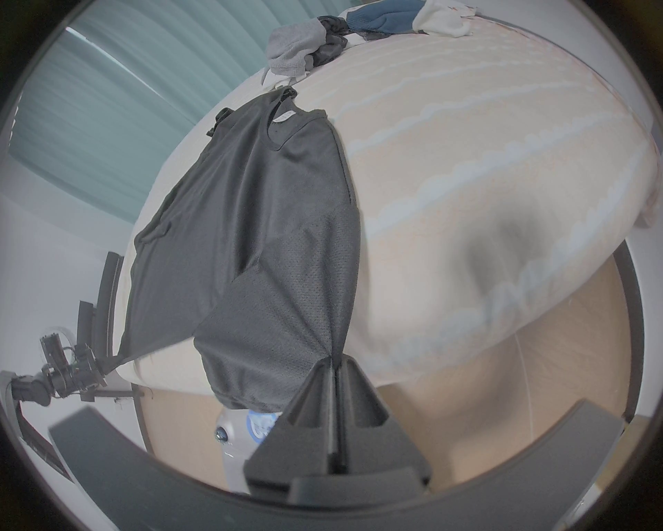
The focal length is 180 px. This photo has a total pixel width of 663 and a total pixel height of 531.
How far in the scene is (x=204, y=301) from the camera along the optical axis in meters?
0.163

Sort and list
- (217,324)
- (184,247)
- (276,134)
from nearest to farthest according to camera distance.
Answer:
(217,324)
(276,134)
(184,247)

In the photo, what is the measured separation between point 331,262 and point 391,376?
0.081 m

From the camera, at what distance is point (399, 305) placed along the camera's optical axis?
94 millimetres

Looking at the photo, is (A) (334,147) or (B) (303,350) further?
(A) (334,147)

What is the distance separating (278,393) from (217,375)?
0.067 metres

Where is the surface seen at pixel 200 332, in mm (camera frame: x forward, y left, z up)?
(142, 126, -64)

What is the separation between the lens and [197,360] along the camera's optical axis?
0.502 ft

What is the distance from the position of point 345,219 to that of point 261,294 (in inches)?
3.05

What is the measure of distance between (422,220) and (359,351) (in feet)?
0.284

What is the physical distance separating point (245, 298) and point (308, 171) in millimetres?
116

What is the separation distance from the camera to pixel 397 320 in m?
0.093

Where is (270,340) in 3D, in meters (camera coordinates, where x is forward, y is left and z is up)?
(0.111, 0.041, -0.050)

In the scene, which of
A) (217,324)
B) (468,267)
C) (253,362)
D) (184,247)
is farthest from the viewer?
(184,247)

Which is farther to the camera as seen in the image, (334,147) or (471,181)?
(334,147)

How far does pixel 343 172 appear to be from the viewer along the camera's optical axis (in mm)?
127

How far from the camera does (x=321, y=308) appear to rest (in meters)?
0.101

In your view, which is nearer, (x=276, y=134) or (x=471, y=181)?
(x=471, y=181)

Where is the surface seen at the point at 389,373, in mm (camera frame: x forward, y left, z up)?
(99, -37, -67)

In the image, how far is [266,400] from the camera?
114mm

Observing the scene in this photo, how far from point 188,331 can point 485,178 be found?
30.3 centimetres

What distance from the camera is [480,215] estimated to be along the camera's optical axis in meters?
0.085

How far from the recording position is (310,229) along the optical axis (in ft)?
0.384
